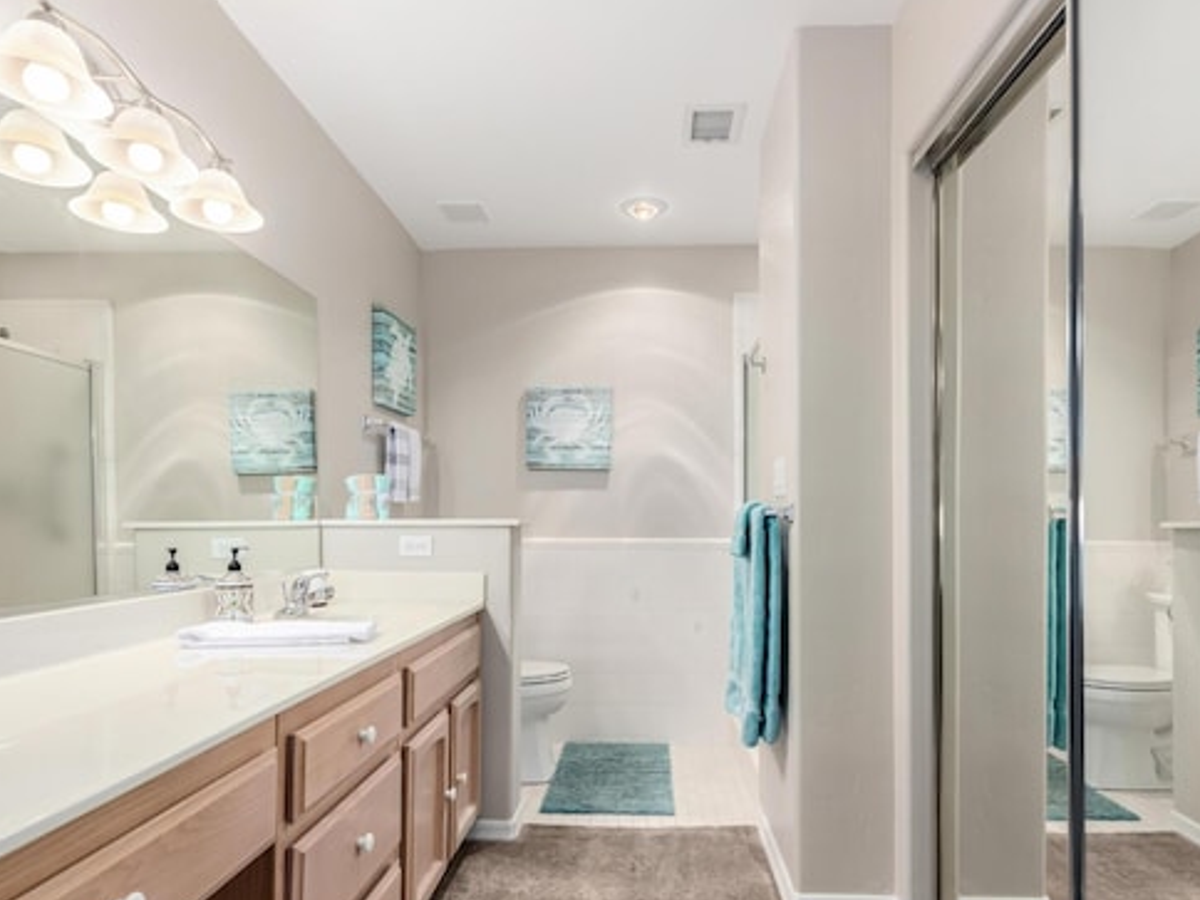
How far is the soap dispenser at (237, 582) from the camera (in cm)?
188.0
